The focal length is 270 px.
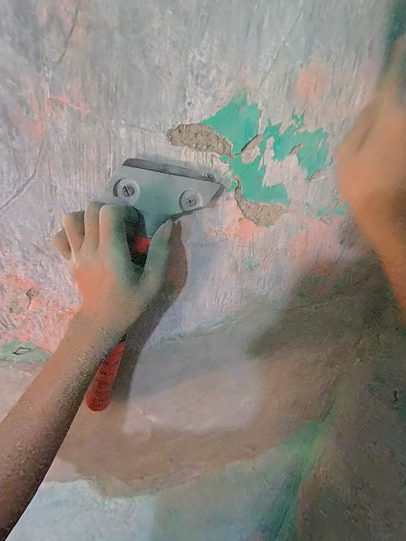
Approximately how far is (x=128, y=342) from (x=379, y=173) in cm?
32.4

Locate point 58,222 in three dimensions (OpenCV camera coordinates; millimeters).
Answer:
(-141, -47, 266)

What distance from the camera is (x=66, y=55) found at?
8.28 inches

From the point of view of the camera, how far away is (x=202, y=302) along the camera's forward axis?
1.159ft

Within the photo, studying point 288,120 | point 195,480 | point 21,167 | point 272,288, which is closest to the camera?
point 21,167

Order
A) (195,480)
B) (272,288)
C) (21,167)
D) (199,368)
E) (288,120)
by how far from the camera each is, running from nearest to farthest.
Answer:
(21,167), (288,120), (272,288), (199,368), (195,480)

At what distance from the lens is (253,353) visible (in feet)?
1.37

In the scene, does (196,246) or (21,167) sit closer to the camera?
(21,167)

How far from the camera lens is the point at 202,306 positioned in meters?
0.36

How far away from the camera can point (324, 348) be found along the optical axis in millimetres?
440

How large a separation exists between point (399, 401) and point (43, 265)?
0.50 m

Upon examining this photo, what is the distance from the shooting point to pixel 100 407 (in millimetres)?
361

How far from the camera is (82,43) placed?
0.21 m

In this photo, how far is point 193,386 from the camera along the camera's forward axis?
42.4 centimetres

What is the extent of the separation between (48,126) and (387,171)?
300mm

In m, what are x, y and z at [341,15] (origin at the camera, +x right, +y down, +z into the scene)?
(0.119, -0.219, 0.235)

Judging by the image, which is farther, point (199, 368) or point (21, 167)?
point (199, 368)

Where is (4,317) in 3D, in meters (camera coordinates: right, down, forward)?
(-0.218, 0.051, 0.299)

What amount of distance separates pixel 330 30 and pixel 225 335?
345 mm

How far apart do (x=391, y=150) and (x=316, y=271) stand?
166 mm

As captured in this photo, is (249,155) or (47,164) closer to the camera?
(47,164)

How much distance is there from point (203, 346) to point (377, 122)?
0.32 metres

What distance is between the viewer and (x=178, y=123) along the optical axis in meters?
0.25
